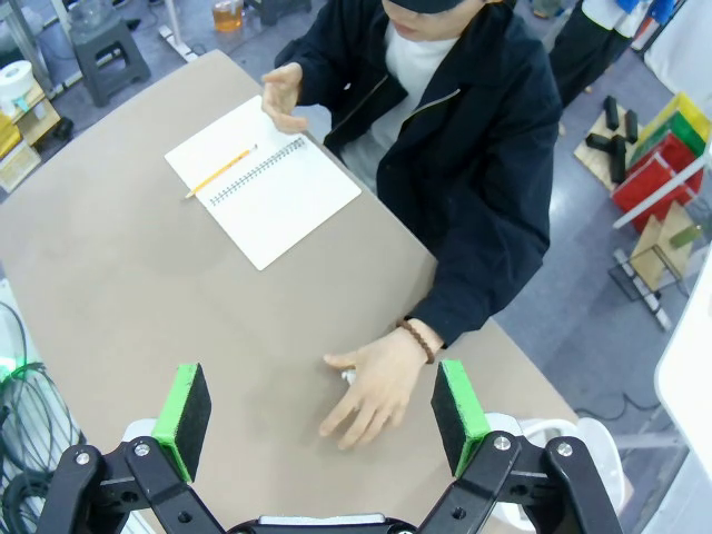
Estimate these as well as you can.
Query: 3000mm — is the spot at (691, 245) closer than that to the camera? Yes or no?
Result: Yes
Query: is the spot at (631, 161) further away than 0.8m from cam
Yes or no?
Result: Yes
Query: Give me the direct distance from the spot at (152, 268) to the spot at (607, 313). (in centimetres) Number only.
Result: 182.4
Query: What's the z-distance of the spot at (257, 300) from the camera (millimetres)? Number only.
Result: 572
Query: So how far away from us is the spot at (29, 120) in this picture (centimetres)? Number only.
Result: 143.9
